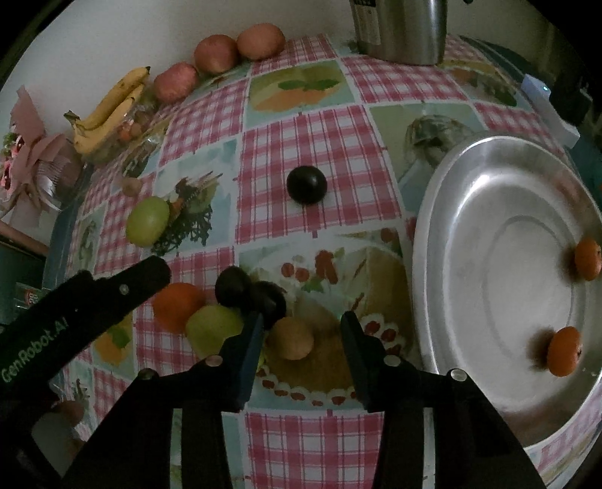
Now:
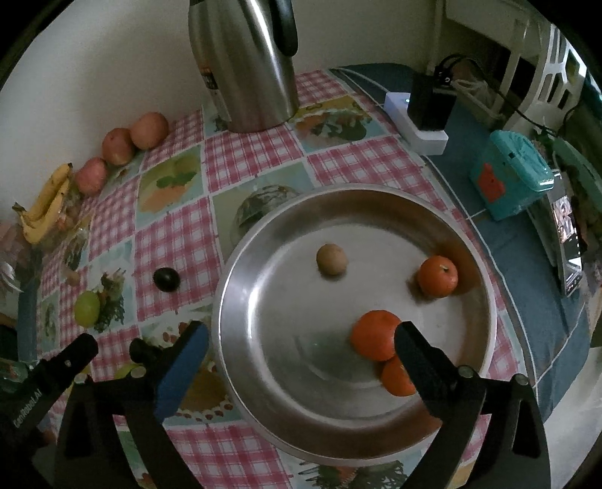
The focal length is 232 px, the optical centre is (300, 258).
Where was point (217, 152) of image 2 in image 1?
[363, 69]
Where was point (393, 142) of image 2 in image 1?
[539, 121]
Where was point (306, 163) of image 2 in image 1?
[474, 107]
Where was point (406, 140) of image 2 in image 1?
[548, 124]
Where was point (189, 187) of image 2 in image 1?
[332, 92]
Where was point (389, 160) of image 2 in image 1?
[541, 136]
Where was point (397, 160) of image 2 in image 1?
[546, 139]
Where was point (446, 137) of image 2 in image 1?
[578, 135]
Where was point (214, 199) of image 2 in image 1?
[372, 110]
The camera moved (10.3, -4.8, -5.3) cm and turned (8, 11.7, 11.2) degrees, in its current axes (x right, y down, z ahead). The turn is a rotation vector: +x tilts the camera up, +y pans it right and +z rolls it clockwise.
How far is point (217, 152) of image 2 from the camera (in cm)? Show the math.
Same point in image 1: (363, 69)
Lens distortion: too large to triangulate
Depth by eye ≈ 28.1 cm
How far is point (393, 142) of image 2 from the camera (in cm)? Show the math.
Same point in image 1: (539, 121)
Lens distortion: too large to triangulate
Depth by eye ≈ 25.0 cm
